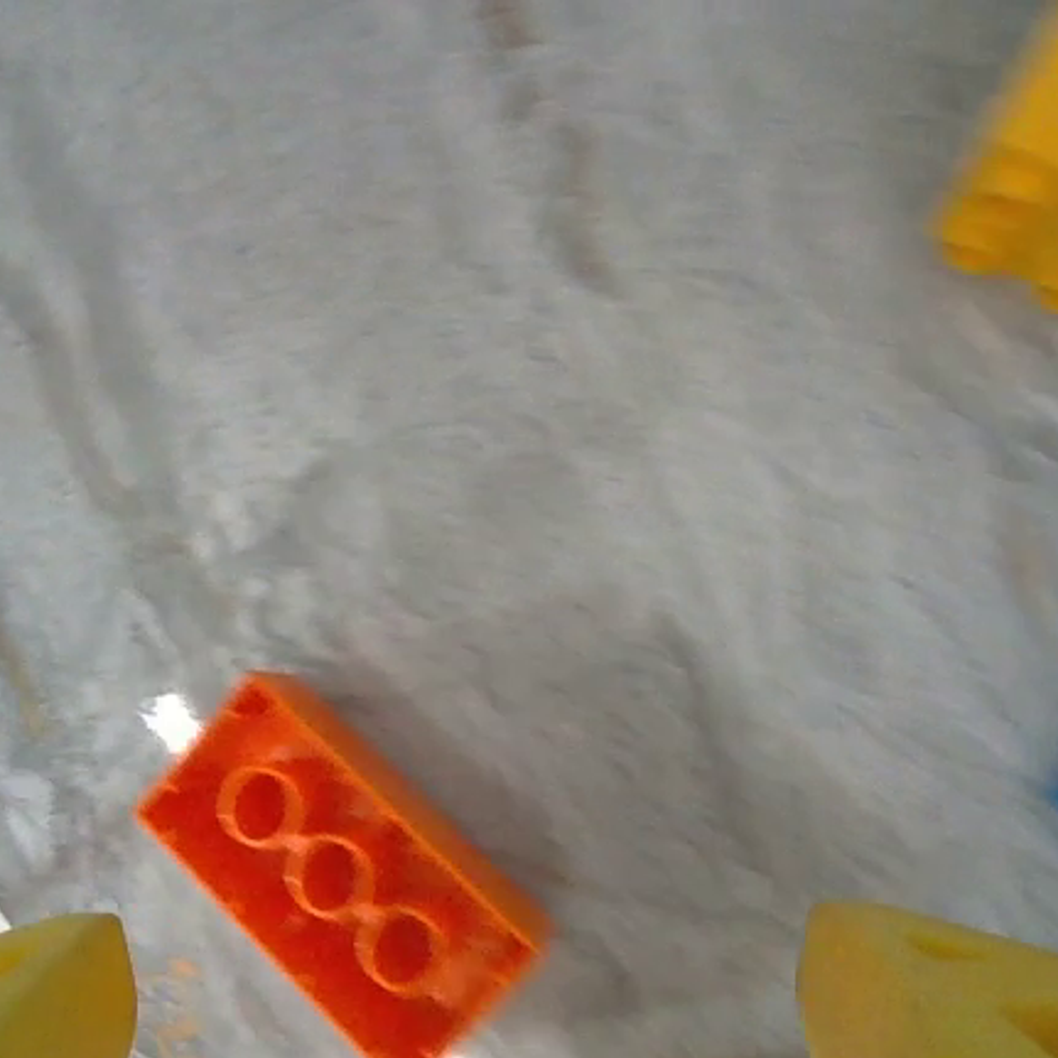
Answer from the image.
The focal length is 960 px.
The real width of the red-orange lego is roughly 0.033 metres.
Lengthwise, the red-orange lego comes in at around 0.062 metres.
